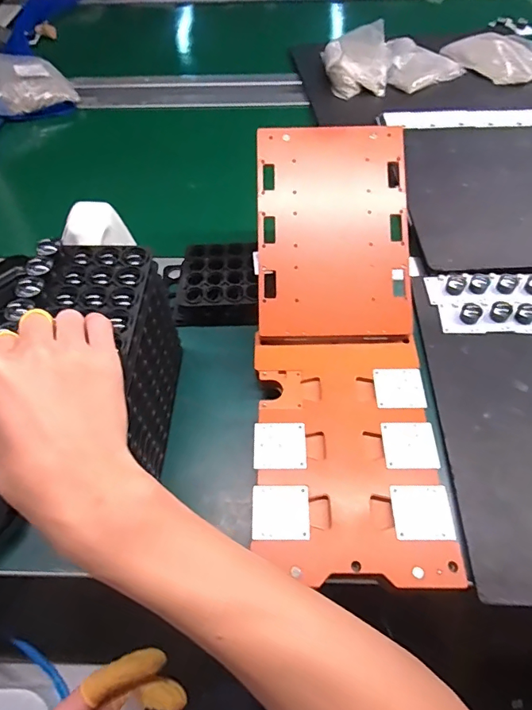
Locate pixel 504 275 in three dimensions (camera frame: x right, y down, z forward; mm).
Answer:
(292, -97, 541)

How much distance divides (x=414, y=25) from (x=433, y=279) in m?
1.07

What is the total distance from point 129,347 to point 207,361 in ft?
0.56

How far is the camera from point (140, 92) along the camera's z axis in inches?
33.50

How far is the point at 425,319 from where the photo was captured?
0.52 meters

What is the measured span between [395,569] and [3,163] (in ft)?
3.04

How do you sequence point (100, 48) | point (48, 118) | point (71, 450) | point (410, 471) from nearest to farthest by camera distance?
point (71, 450) → point (410, 471) → point (48, 118) → point (100, 48)

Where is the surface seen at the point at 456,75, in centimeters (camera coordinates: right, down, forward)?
(35.0, -51.4, 81.0)

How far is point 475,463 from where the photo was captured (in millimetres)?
425

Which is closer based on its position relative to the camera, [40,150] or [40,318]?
[40,318]

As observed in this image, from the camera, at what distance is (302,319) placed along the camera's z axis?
463 mm

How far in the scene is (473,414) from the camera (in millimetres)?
456

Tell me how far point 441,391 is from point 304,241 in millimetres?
217

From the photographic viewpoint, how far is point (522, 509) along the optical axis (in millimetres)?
403

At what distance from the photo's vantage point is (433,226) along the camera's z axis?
0.60 m

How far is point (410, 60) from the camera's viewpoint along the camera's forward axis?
32.79 inches

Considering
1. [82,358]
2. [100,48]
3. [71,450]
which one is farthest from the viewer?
[100,48]

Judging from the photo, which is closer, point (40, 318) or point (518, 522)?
point (40, 318)

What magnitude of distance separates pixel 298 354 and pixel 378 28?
72.7cm

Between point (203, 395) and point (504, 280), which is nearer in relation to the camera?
point (203, 395)

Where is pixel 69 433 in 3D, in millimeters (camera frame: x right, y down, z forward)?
(-104, 41, 234)

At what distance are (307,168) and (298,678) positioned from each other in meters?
0.45

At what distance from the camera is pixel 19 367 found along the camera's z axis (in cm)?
23.7
